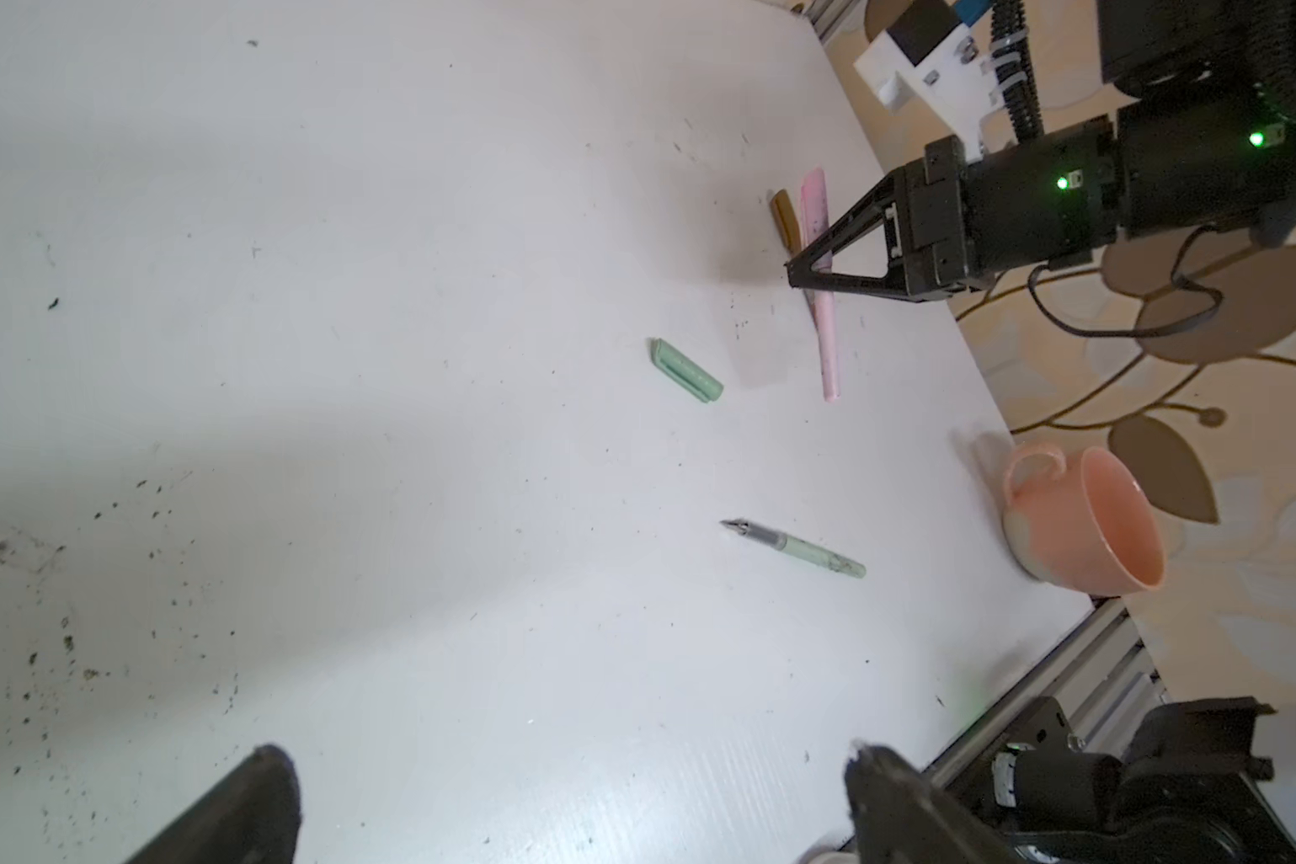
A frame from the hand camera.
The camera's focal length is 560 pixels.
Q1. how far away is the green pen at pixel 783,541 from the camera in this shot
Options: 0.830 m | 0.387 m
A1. 0.387 m

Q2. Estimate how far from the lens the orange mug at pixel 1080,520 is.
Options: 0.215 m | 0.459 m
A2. 0.459 m

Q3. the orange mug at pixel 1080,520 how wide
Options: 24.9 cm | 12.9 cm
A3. 12.9 cm

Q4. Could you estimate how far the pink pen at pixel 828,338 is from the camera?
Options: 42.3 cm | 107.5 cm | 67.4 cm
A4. 42.3 cm

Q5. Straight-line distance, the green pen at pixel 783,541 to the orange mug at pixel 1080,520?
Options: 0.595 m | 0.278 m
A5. 0.278 m

